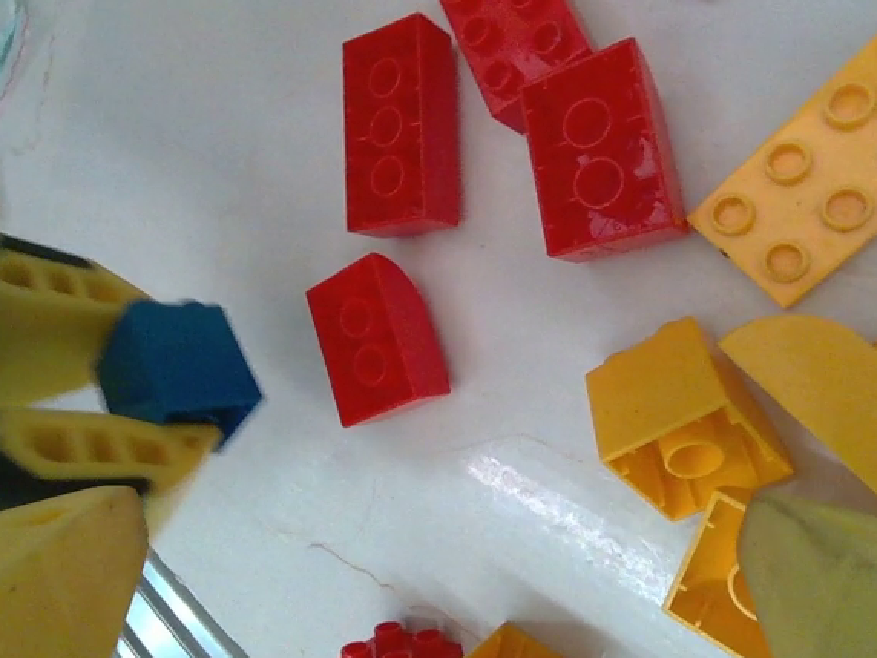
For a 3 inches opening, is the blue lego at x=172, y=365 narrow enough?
Yes.

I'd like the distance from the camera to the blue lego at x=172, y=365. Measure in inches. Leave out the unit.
6.7

